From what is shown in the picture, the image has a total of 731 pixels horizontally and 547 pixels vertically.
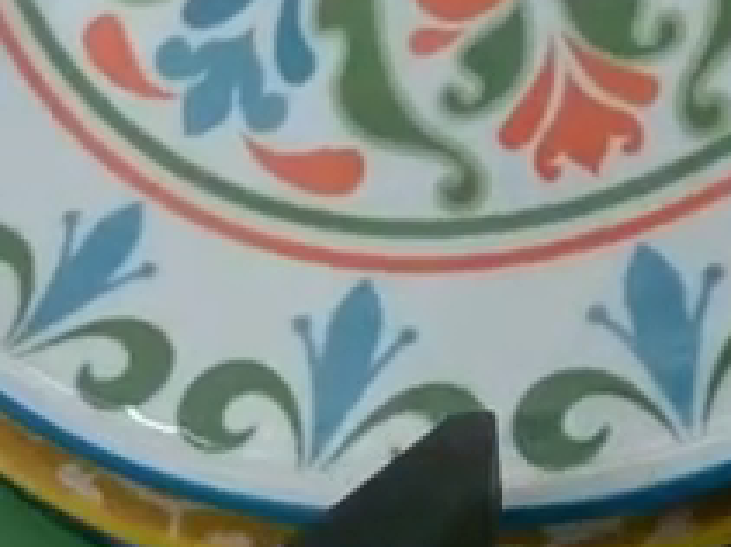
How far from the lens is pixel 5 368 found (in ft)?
0.439

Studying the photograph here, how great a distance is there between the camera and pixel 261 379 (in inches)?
4.90

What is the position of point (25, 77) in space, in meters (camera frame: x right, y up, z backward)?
(-0.041, 0.024, -0.147)

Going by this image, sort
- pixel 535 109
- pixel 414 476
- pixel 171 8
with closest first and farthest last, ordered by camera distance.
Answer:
pixel 414 476 < pixel 535 109 < pixel 171 8

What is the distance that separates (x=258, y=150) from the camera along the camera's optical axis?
5.29 inches

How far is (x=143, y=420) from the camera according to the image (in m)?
0.127

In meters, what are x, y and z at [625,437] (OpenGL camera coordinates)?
(0.025, -0.016, -0.105)

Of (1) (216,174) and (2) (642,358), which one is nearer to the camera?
(2) (642,358)

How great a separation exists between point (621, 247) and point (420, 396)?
0.026 metres

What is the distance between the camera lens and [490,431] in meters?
0.100

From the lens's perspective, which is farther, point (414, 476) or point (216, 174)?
point (216, 174)

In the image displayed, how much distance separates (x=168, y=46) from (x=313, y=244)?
3.3 centimetres

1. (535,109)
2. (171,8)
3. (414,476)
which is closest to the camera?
(414,476)

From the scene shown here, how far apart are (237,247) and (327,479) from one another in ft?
0.099

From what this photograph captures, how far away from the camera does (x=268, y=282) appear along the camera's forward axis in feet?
0.423

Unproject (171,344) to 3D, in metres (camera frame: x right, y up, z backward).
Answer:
(-0.021, -0.008, -0.130)

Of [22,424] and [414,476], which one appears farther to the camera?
[22,424]

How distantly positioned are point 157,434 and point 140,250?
2.3 centimetres

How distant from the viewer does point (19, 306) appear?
0.137 m

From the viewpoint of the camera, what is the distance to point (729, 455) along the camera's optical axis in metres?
0.099

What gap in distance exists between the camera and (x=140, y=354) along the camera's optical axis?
0.429 feet

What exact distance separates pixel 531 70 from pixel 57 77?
6.0cm
